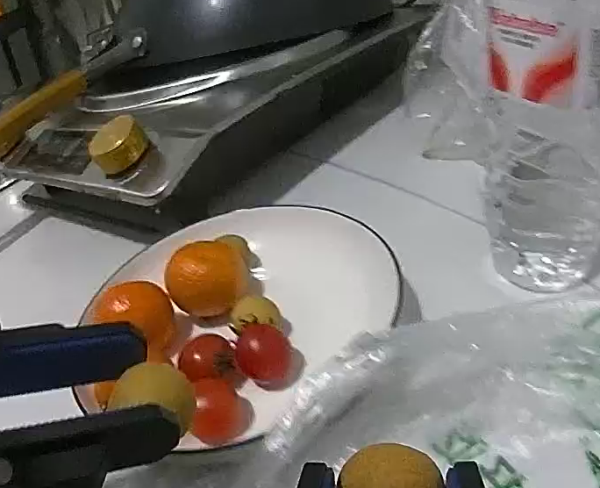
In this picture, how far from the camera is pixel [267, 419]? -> Approximately 0.234 metres
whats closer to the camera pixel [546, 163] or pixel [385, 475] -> Pixel [385, 475]
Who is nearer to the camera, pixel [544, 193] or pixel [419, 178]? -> Pixel [544, 193]
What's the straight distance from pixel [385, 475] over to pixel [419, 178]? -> Approximately 0.314 metres
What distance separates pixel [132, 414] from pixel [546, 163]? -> Approximately 0.207 metres
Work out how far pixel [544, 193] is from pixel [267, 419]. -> Approximately 0.170 metres
